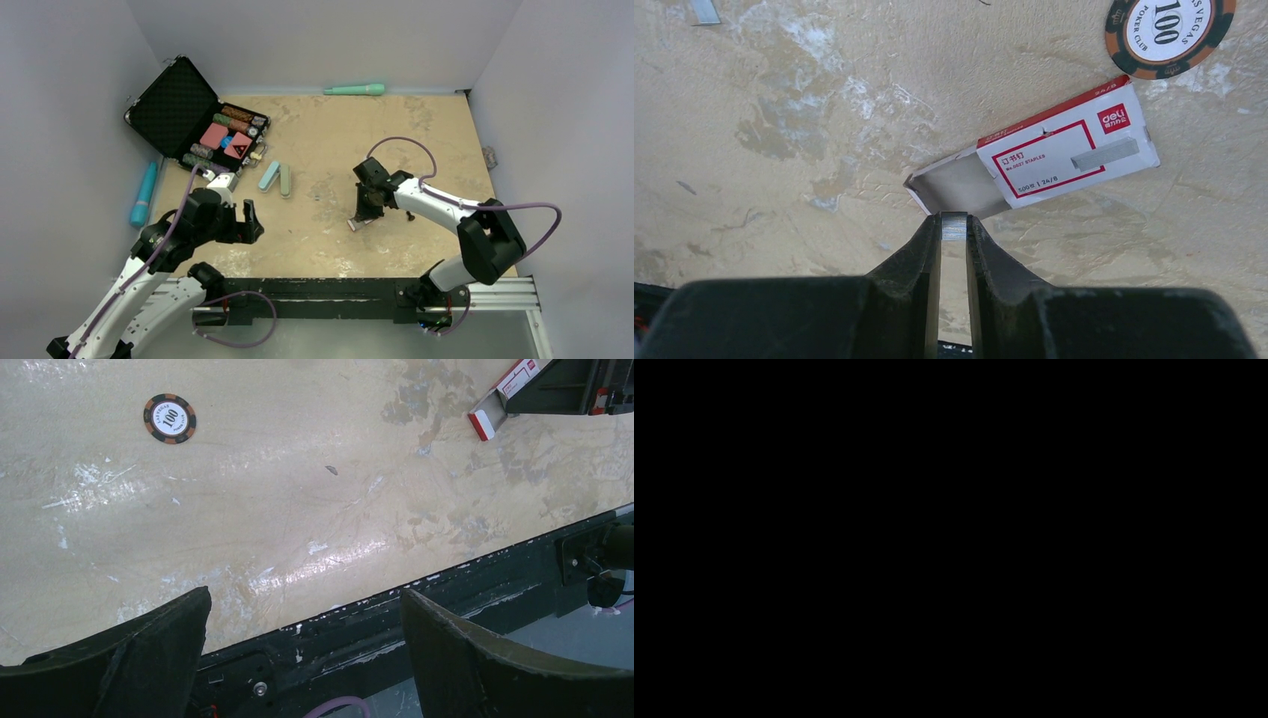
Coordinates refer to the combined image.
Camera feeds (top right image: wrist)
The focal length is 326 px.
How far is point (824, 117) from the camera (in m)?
0.172
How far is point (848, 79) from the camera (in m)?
0.156
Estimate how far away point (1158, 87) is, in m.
0.129
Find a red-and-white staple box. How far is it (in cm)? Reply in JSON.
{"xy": [1060, 153], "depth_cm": 14.1}
